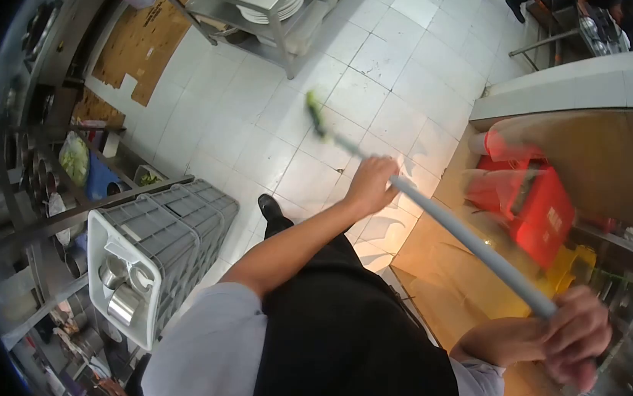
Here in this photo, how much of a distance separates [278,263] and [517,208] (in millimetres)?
1317

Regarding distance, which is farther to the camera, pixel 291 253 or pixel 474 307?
pixel 474 307

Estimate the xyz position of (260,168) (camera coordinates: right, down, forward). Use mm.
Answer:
(-341, -181, 1410)

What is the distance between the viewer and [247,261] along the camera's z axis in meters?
0.403

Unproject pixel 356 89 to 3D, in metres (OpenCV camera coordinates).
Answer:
(0.237, -0.660, 1.311)

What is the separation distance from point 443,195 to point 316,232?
1302 mm

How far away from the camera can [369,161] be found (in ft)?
1.592

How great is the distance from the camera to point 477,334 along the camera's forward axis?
12.06 inches

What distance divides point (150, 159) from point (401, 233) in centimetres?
187.0

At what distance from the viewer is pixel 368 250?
5.162 feet

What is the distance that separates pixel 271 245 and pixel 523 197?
4.457 feet

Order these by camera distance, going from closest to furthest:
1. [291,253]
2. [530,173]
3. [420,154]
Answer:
[291,253], [530,173], [420,154]

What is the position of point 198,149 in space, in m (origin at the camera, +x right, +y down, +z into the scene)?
(-0.787, -0.311, 1.400)

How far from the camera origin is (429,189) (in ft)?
4.740

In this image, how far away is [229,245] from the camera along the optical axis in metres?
1.463

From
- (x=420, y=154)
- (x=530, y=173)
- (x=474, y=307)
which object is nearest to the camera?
(x=474, y=307)

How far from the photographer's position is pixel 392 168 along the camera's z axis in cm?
45.8

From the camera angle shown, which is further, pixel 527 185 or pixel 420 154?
pixel 420 154

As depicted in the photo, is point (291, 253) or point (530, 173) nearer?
point (291, 253)

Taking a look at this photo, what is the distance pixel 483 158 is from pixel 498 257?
1562 millimetres

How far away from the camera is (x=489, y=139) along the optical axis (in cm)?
93.8

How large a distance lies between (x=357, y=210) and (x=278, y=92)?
3.686 feet

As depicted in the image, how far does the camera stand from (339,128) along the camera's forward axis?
1344 mm
